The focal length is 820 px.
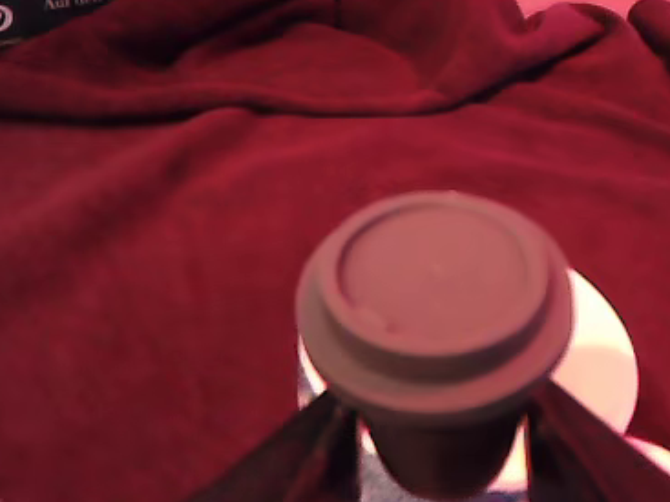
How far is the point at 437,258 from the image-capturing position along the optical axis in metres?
0.102

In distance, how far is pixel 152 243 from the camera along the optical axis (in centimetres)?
32.6

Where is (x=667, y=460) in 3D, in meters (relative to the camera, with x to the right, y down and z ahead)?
(0.078, 0.049, 0.190)

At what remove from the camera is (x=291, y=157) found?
1.227 ft

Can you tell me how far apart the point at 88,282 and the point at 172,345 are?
0.044 metres

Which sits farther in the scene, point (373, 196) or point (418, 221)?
point (373, 196)

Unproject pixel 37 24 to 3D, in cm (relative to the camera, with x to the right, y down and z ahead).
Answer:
(-13.7, -10.5, 39.1)

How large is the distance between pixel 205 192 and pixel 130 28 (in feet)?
0.317

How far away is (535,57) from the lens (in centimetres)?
43.4

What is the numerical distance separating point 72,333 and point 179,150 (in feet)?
0.345

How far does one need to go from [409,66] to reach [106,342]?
0.228m

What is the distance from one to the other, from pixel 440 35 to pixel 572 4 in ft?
0.348

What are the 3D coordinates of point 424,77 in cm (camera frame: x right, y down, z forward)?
(4.7, -9.2, 42.9)

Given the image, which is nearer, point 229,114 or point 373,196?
point 373,196

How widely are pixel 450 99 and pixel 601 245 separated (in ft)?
0.382

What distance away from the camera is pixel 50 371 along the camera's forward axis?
27.9cm

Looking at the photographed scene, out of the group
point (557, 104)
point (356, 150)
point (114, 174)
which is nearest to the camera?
point (114, 174)

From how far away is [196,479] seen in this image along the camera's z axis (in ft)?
0.831

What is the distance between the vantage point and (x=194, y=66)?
1.321 feet

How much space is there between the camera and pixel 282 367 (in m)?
0.287

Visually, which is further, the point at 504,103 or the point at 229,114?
the point at 504,103

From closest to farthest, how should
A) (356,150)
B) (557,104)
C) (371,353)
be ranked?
(371,353) → (356,150) → (557,104)

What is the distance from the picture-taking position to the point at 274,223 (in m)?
0.342
